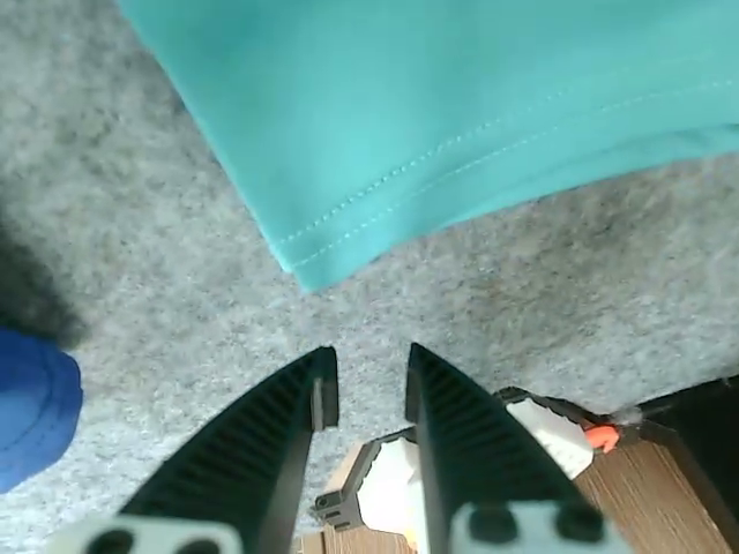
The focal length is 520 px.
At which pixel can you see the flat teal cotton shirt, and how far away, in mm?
(462, 105), 119 mm

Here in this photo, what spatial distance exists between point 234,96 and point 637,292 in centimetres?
14.9

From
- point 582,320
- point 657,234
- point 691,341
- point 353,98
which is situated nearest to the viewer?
point 353,98

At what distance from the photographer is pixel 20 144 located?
0.106m

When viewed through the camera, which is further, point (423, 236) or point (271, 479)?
point (423, 236)

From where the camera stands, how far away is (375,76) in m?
0.110

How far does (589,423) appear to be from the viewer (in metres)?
0.243

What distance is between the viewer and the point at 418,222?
0.449 feet

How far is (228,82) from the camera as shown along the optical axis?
10.4 cm

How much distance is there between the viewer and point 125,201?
11.9cm

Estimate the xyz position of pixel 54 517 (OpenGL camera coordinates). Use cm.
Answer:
(-12.8, -9.7, -21.2)

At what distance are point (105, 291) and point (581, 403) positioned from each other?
0.643 feet

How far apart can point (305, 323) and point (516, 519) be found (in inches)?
3.67

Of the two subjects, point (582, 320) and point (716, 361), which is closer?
point (582, 320)

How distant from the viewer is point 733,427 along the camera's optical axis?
0.762 ft

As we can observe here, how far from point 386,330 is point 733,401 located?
0.182m

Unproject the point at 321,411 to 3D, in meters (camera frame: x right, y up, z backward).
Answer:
(-0.011, -0.030, -0.120)

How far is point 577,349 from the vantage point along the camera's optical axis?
200 mm
